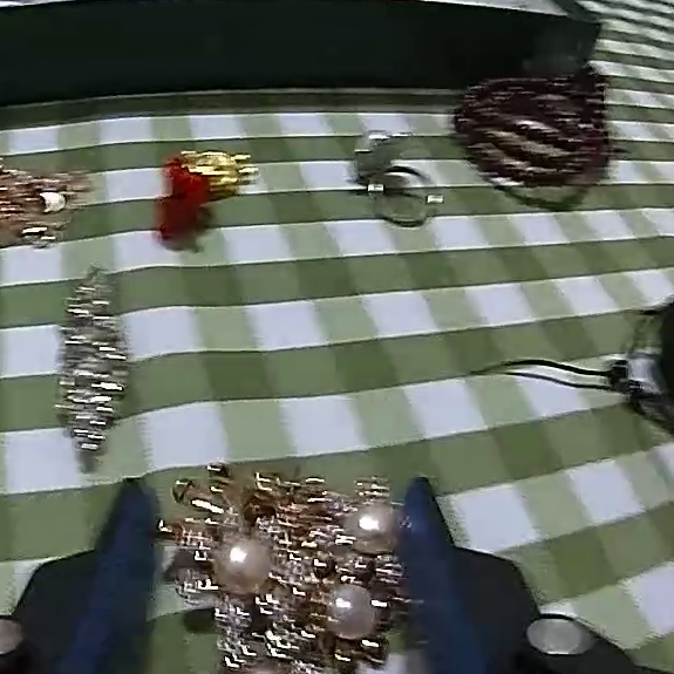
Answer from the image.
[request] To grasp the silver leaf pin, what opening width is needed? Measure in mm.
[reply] 16 millimetres
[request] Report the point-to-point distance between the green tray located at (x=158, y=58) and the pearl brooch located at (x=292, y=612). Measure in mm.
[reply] 176 millimetres
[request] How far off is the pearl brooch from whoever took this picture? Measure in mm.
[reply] 113 millimetres
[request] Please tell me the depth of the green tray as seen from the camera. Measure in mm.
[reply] 220 millimetres
